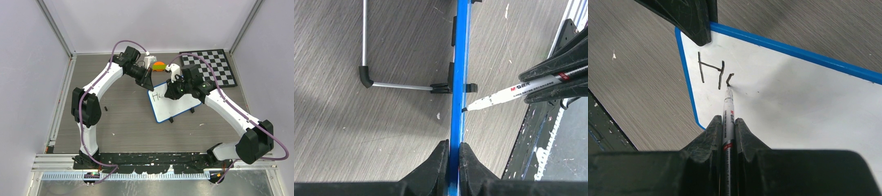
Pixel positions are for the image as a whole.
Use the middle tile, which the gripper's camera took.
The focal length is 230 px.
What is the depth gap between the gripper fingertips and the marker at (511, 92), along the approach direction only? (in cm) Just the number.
4.6
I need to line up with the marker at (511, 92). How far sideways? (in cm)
4.6 right
